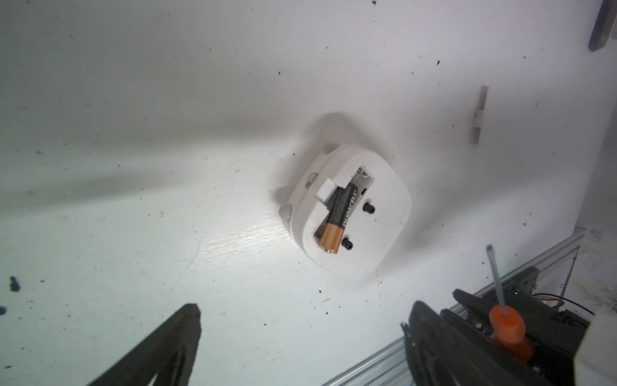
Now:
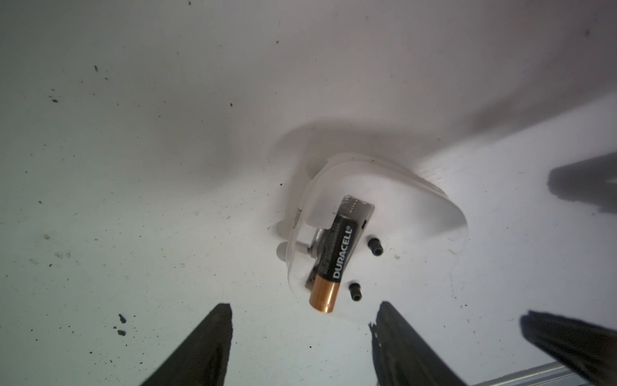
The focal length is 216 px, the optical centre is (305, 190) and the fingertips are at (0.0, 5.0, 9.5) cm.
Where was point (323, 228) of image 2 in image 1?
[340, 187]
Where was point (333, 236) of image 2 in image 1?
[345, 195]
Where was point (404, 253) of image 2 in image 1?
[379, 218]
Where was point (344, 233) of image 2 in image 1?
[352, 194]
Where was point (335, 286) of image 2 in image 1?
[342, 232]
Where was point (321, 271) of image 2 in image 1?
[334, 220]
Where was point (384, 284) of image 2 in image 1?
[364, 240]
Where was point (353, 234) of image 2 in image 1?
[356, 197]
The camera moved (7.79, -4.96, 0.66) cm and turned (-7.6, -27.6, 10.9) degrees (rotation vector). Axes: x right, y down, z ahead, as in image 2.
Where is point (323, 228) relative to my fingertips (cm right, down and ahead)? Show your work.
In image 1: (340, 187)
Lens distortion: small
Without the rotation = (340, 187) rotated by (7.6, 27.6, -10.9) degrees = (463, 134)
Shift in x = 463 - 323 = 140 px
Pixels from centre = 463 - 305 = 158 px
Depth = (focal length * move right - pixels from centre * move ahead) / shift = (216 * 7.79 - 158 * 0.66) / 140 = (1682.64 - 104.28) / 140 = 1578.36 / 140 = 11.3 cm
Right of the camera: about 1.0 cm
Down from the camera: about 1.8 cm
Offset = (right, down, depth) - fingertips = (1.0, 1.8, 11.3) - (0.0, 5.0, 9.5) = (1.0, -3.2, 1.8) cm
Is that point where the fingertips would close? no
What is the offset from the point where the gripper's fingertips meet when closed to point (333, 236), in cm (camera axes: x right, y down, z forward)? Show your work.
In image 1: (345, 195)
Lens distortion: small
Without the rotation = (345, 195) rotated by (7.6, 27.6, -10.9) degrees = (472, 142)
Shift in x = 472 - 333 = 139 px
Pixels from centre = 472 - 305 = 167 px
Depth = (focal length * move right - pixels from centre * move ahead) / shift = (216 * 7.79 - 167 * 0.66) / 139 = (1682.64 - 110.22) / 139 = 1572.42 / 139 = 11.3 cm
Right of the camera: about 1.5 cm
Down from the camera: about 2.2 cm
Offset = (right, down, depth) - fingertips = (1.5, 2.2, 11.3) - (0.0, 5.0, 9.5) = (1.5, -2.8, 1.8) cm
Is that point where the fingertips would close? no
